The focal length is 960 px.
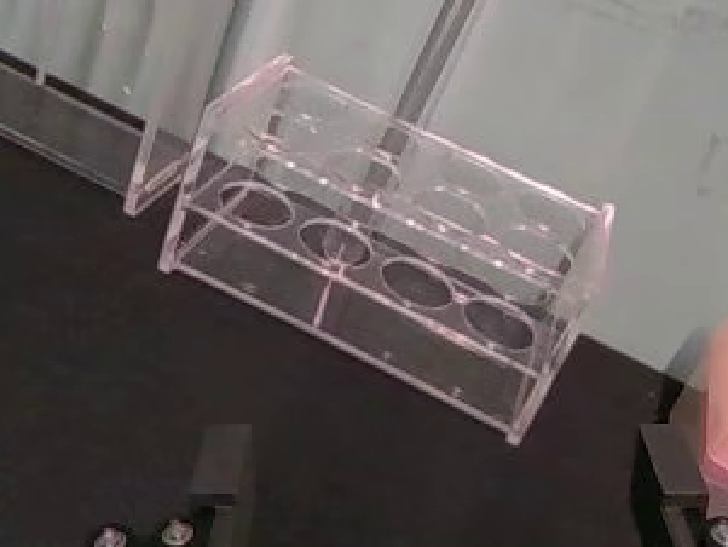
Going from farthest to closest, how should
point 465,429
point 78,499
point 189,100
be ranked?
1. point 189,100
2. point 465,429
3. point 78,499

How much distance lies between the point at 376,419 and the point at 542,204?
12.5cm

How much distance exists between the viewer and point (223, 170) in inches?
16.71

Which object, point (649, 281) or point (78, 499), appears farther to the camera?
point (649, 281)

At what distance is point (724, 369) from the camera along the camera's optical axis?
36.3 centimetres

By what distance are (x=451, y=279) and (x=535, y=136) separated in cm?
7.3

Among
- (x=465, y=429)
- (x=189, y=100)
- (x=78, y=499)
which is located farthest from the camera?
(x=189, y=100)

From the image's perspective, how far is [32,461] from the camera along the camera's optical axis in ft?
0.963

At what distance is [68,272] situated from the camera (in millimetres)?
360

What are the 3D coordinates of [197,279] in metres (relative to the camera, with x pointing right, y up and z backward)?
(-0.065, -0.002, -0.381)

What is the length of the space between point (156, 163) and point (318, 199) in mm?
75

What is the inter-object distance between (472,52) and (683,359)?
0.169 metres

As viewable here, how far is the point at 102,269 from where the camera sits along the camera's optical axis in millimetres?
368

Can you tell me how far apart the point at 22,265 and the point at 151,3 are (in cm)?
14.2

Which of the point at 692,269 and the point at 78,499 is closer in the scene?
the point at 78,499

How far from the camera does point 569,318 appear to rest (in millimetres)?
357

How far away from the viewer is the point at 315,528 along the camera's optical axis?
0.310 m

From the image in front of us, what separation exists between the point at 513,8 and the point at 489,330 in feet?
0.440

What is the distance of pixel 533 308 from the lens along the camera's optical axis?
423 mm

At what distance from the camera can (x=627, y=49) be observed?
37.4 centimetres

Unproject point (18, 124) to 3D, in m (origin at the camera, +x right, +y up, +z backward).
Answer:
(-0.152, 0.066, -0.418)

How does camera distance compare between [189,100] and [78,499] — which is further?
[189,100]

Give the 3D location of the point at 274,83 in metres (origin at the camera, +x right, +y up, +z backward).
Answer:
(-0.038, 0.081, -0.402)
